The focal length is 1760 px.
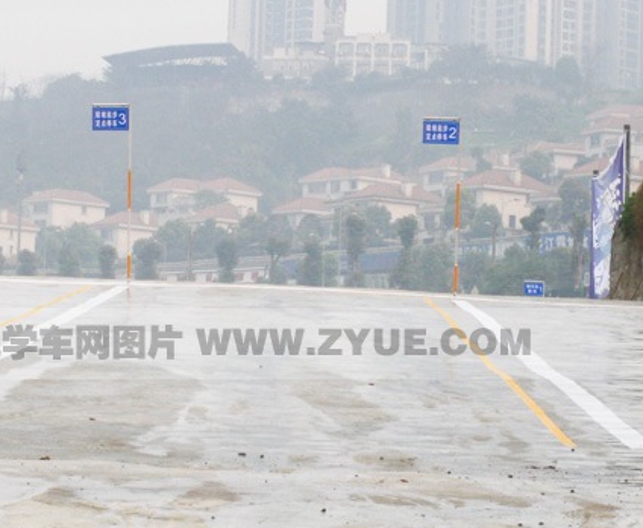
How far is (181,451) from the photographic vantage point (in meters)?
9.88

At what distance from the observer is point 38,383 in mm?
12802

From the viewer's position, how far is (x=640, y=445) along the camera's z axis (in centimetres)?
1076

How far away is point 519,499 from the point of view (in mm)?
8687

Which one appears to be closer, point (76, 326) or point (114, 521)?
point (114, 521)

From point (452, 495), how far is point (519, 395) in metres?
4.48

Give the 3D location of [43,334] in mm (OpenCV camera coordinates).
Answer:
(-2644, 672, 16640)

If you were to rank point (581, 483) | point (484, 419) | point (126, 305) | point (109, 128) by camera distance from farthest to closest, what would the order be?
1. point (109, 128)
2. point (126, 305)
3. point (484, 419)
4. point (581, 483)

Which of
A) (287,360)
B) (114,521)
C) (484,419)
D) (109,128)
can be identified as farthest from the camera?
(109,128)

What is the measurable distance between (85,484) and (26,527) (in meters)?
1.14

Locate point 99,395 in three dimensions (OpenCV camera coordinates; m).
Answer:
(-1.55, 0.92, 12.24)

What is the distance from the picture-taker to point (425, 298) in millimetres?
24672

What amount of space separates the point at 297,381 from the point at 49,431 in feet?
11.0

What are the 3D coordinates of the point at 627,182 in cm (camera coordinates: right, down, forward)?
(795, -212, 4621)

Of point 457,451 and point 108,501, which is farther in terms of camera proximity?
point 457,451

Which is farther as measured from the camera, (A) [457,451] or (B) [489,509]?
(A) [457,451]

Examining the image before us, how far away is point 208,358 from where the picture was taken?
14.9 meters

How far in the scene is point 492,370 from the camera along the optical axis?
14768 mm

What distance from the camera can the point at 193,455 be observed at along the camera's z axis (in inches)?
383

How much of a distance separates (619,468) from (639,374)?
5.23m

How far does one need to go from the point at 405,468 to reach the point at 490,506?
1155mm

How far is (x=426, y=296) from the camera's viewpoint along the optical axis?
2505cm

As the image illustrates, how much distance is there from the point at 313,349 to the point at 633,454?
19.8 feet
